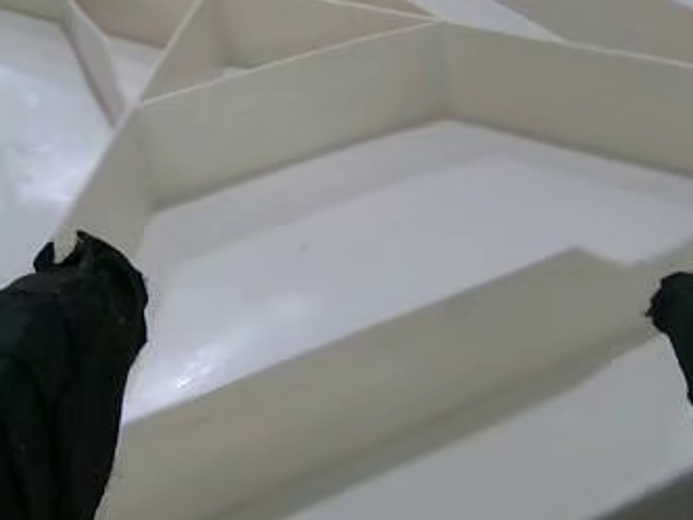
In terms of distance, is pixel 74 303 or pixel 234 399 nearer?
pixel 74 303

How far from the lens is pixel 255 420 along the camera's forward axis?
14.1 centimetres

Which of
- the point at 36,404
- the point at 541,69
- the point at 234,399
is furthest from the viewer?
the point at 541,69

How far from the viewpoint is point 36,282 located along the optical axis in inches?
3.44

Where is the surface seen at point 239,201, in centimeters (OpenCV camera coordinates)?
(-3.0, -1.6, 23.8)

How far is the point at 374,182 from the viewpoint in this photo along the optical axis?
239 millimetres

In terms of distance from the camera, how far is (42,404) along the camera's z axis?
75 millimetres

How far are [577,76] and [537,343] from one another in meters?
0.103

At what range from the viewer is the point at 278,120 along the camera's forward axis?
0.793 feet

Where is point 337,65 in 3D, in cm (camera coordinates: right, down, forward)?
(-0.3, -5.6, 24.4)

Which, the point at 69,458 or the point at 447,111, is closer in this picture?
the point at 69,458

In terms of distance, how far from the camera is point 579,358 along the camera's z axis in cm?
15.8

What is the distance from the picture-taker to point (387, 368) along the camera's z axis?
147mm

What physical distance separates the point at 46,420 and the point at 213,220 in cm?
15.7

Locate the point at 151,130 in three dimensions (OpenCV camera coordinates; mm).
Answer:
(-52, -35, 226)

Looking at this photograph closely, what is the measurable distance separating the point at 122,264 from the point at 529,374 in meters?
0.086

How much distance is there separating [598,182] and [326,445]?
0.117 m

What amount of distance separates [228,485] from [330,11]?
0.177 metres

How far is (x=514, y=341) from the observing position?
0.154 metres

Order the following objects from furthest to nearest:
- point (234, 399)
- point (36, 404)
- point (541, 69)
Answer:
point (541, 69) > point (234, 399) > point (36, 404)

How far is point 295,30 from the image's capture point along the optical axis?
11.23 inches

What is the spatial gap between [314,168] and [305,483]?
4.68 inches
